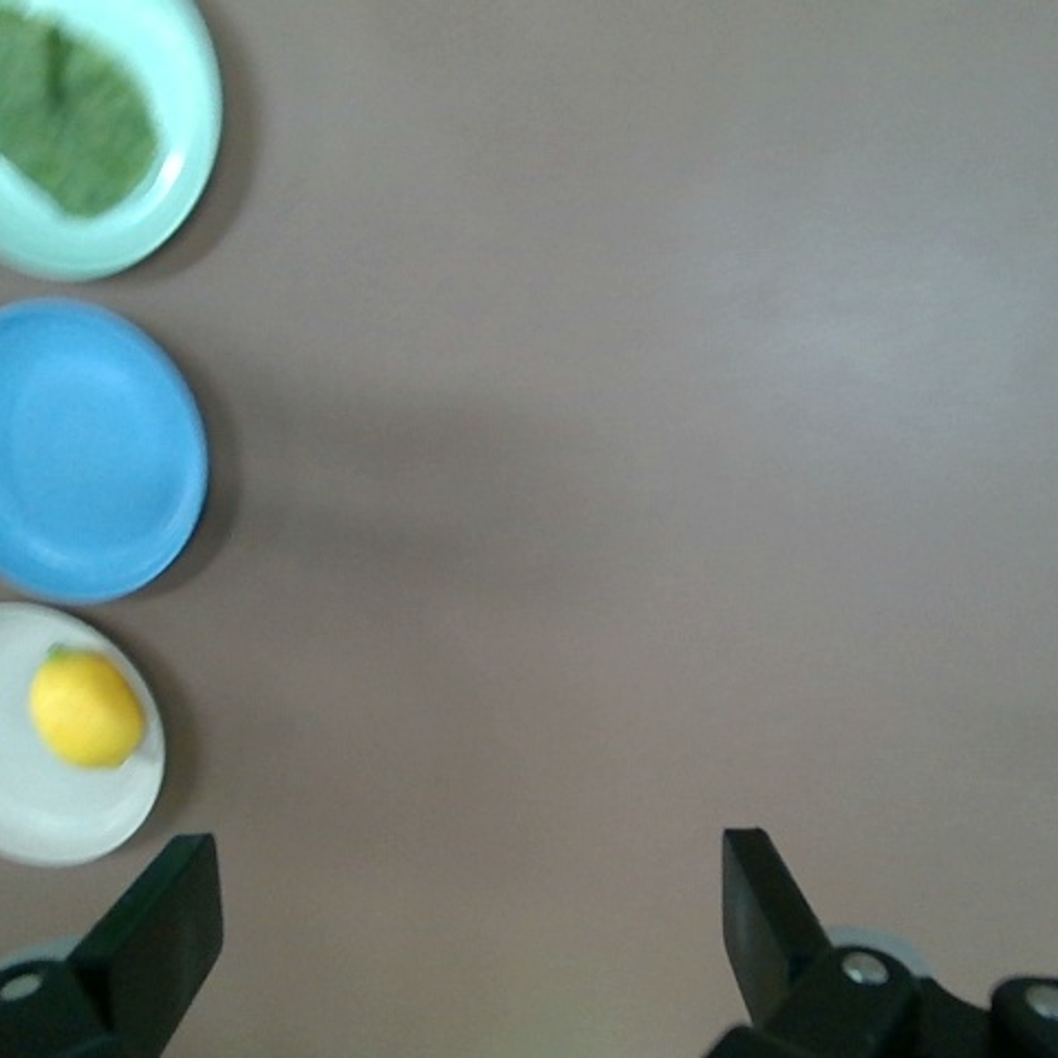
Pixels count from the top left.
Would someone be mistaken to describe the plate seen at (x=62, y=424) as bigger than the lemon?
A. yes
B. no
B
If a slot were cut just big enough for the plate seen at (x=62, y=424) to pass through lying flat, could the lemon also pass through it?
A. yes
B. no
A
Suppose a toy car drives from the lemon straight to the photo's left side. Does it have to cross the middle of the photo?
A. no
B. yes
A
